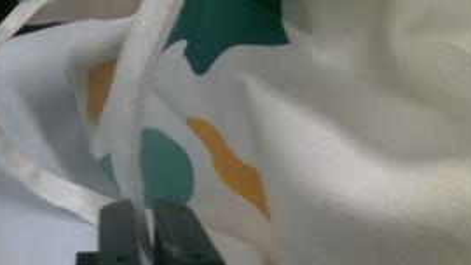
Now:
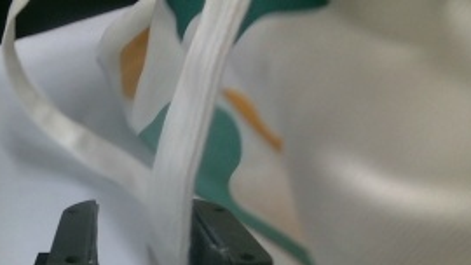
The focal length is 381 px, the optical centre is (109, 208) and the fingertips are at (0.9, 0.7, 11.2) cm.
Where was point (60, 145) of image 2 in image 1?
[15, 175]
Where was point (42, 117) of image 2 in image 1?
[0, 147]
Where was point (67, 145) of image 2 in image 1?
[21, 176]
